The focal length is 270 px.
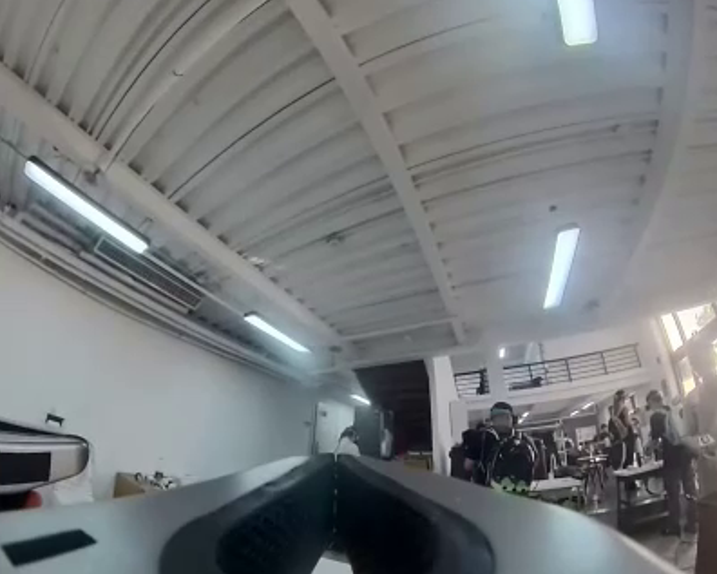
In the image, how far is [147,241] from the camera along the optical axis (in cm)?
180.3

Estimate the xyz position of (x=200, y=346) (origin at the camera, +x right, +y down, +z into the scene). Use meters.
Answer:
(-2.163, 0.783, 3.322)

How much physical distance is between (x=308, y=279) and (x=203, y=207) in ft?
3.940

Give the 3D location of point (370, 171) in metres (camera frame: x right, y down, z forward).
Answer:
(0.080, -0.755, 1.731)

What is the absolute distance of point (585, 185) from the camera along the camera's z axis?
1653 millimetres

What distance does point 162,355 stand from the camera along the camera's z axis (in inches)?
110.50

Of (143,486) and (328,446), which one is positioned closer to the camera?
(143,486)

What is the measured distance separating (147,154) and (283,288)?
1.766 m

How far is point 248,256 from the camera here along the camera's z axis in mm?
2415

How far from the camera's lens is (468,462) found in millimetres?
1839

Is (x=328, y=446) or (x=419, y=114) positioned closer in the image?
(x=419, y=114)

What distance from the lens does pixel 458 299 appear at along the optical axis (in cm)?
296.7

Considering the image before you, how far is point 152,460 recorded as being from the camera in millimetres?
2273

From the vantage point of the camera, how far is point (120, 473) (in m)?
1.855

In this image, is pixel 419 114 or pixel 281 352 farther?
pixel 281 352

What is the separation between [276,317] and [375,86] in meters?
2.810

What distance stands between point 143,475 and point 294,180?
328.6cm

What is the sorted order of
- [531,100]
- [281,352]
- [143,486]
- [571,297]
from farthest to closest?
1. [281,352]
2. [571,297]
3. [143,486]
4. [531,100]

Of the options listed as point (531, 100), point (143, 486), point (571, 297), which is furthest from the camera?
point (571, 297)

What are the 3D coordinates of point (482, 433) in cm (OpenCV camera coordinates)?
(96.9, 110.2, 182.2)

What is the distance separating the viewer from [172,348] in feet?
9.728

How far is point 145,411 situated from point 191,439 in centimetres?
71.1

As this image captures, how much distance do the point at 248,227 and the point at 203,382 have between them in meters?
2.413
